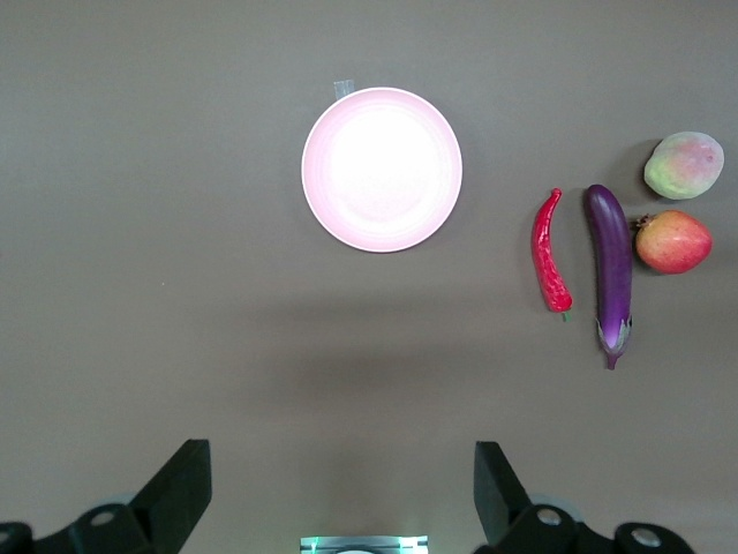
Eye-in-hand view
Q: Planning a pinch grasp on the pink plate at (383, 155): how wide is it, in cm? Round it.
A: 19 centimeters
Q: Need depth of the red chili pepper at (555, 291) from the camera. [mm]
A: 581 millimeters
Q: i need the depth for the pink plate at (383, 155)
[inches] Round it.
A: 22 inches
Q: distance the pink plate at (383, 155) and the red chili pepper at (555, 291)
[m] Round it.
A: 0.28 meters
